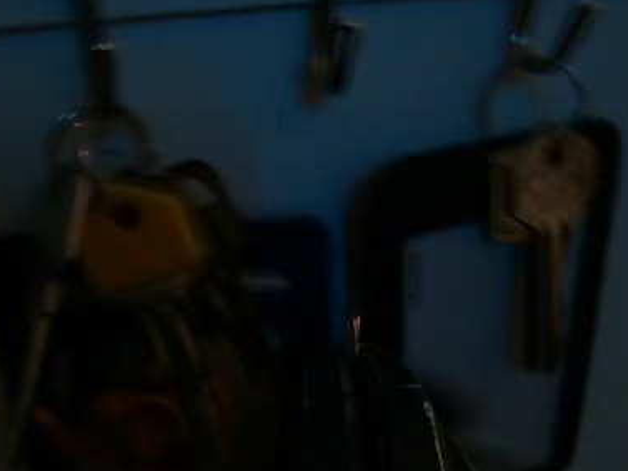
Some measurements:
<question>What's the camera depth reading for the point at (460,84)?
A) 8 cm
B) 12 cm</question>
<answer>B</answer>
<question>How far does the camera sit from the hook at pixel (84,14)?
A) 2 cm
B) 10 cm
C) 5 cm</question>
<answer>B</answer>
<question>Tell me the distance from the viewpoint to the point at (357,292).
A) 12 cm
B) 19 cm</question>
<answer>A</answer>
<question>Need depth of the point at (477,109) from the camera.
A) 3 cm
B) 12 cm
C) 1 cm
D) 6 cm</question>
<answer>B</answer>
<question>Is distance camera to the point at (492,15) smaller than 7 cm?
A) No
B) Yes</question>
<answer>A</answer>
<question>I need to know which is nearer the camera, the point at (60,114) or the point at (532,220).
A) the point at (60,114)
B) the point at (532,220)</question>
<answer>A</answer>
<question>what is distance of the point at (367,355) to the camera
A) 10 cm
B) 7 cm
C) 14 cm</question>
<answer>A</answer>
